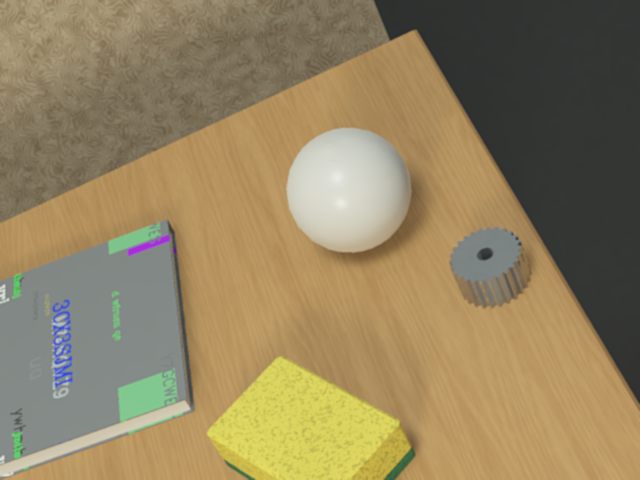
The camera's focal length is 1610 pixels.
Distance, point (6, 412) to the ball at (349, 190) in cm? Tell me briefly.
~22.2 centimeters
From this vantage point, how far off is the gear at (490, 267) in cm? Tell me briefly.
Its depth is about 80.7 centimeters.
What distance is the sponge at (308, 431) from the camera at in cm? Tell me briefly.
Estimated at 76.2 centimeters.
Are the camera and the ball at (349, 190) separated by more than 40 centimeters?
yes
